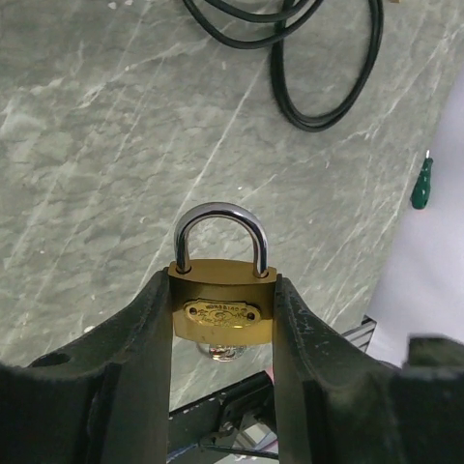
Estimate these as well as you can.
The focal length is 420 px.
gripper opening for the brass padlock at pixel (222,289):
4 cm.
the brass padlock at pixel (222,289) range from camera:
13 cm.
